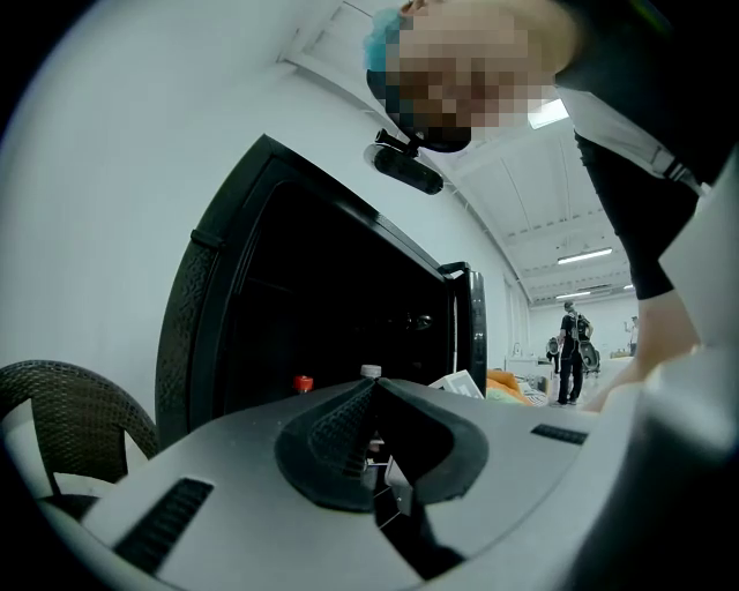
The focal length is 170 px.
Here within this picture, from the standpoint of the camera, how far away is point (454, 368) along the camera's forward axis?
0.286 meters

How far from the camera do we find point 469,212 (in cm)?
218.1

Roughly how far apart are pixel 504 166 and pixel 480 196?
0.554 meters

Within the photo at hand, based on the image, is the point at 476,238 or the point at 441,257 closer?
the point at 441,257

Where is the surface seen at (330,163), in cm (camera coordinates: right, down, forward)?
(-24.5, -76.5, 86.6)

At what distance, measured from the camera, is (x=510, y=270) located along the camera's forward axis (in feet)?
11.269

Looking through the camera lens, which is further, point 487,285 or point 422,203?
point 487,285

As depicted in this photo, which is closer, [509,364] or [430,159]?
[430,159]

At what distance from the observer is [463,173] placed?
156.6 centimetres

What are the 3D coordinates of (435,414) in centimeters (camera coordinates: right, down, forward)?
(2.7, 5.2, 6.4)

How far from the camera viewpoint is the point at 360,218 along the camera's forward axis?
0.176m

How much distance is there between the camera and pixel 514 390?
43.07 inches

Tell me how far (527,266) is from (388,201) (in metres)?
4.295

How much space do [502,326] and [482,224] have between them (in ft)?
5.459

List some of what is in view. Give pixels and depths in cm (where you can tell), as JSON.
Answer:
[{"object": "white cap", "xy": [371, 371], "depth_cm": 31.2}, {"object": "person", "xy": [569, 367]}, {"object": "brown wicker chair", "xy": [58, 404]}, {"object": "white wall", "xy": [117, 173]}]

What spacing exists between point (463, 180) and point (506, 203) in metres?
0.918

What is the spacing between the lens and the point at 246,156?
0.095 meters

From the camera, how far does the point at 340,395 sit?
0.085m
